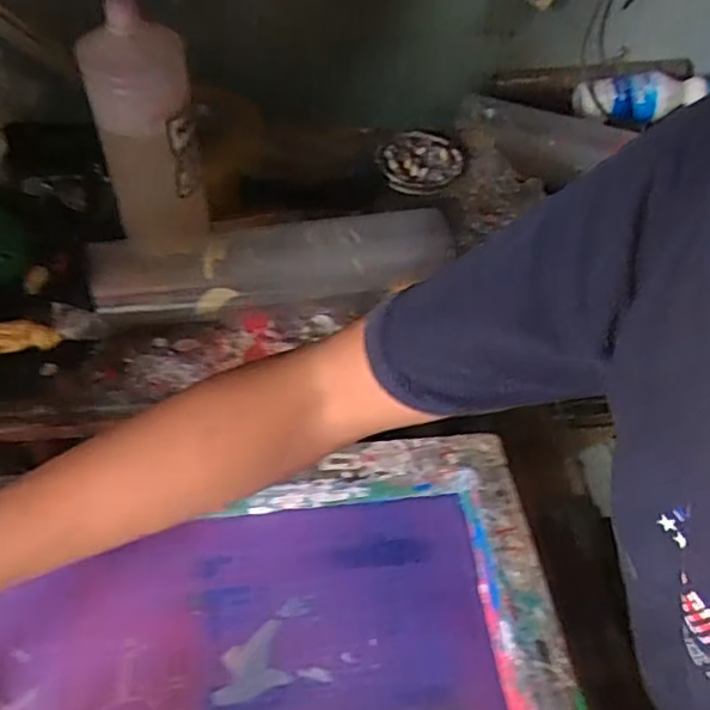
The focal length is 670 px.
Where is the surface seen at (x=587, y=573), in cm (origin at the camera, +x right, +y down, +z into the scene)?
(18.6, 17.4, 53.5)

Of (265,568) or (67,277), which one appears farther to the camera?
(67,277)

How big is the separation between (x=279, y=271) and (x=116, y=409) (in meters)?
0.181

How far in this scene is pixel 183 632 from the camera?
17.38 inches

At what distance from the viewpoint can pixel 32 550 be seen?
33.7cm

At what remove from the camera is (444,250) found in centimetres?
61.4

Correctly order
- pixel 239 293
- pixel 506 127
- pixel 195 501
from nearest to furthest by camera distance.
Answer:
pixel 195 501 → pixel 239 293 → pixel 506 127

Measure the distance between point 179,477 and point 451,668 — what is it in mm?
222

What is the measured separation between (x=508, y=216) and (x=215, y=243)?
33.0cm

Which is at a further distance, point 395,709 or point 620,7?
point 620,7

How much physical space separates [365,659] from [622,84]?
3.120 ft

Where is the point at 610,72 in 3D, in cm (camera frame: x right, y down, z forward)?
(40.2, -44.5, 105.4)

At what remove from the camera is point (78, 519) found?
1.112 ft

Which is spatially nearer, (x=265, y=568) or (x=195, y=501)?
(x=195, y=501)

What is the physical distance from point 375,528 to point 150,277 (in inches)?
11.33

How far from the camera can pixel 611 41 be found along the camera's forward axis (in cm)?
106.1

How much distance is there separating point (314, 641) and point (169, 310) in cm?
29.6

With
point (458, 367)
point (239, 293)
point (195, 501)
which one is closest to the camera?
point (458, 367)

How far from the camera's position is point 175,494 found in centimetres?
35.7

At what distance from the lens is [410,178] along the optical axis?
29.27 inches

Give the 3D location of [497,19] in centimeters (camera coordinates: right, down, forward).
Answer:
(22.1, -51.8, 103.3)

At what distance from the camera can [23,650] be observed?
1.413 ft

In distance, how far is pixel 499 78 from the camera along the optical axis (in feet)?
3.446
